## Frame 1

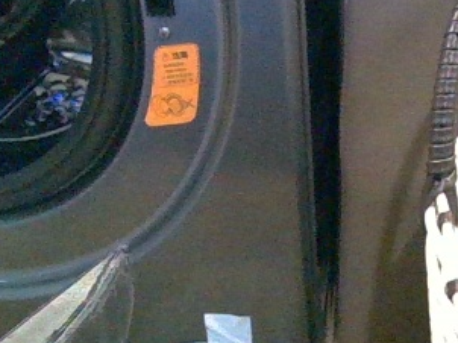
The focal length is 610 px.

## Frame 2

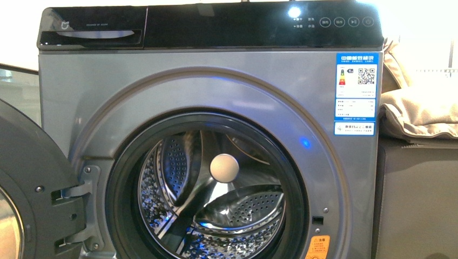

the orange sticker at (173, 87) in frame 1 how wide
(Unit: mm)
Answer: 33
